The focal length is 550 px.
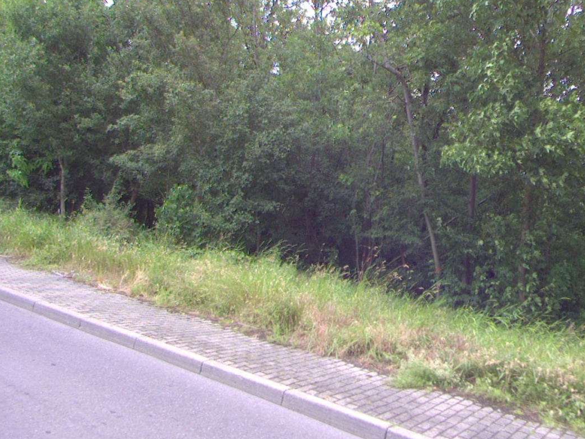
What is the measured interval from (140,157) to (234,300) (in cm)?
1219

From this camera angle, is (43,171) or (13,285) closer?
(13,285)

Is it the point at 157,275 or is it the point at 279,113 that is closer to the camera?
the point at 157,275

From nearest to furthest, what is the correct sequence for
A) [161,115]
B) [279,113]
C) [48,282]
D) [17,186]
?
[48,282] < [279,113] < [161,115] < [17,186]

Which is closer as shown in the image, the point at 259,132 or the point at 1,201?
the point at 259,132

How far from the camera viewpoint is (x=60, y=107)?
1871cm

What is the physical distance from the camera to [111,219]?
1656cm

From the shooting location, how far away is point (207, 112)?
1499cm

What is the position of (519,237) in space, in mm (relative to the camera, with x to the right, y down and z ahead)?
(5112, 377, 11744)

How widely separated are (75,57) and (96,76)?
0.93 m

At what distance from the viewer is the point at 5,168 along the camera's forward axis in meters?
20.4

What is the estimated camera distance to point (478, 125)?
9.39m

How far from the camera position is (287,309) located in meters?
6.65

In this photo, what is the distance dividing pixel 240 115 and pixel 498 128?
7062 millimetres

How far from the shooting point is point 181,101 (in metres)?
14.0

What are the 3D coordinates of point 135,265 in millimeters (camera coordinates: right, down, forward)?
(-2306, 671, 8775)

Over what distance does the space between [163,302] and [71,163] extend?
13.5 metres

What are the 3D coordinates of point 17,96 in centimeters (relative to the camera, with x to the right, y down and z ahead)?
(-804, -352, 1818)

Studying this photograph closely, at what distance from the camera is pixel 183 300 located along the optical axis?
7780 millimetres

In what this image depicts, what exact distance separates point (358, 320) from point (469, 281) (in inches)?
313

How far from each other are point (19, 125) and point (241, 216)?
29.6ft

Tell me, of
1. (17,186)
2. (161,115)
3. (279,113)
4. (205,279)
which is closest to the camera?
(205,279)

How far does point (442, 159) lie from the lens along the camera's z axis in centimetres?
1244
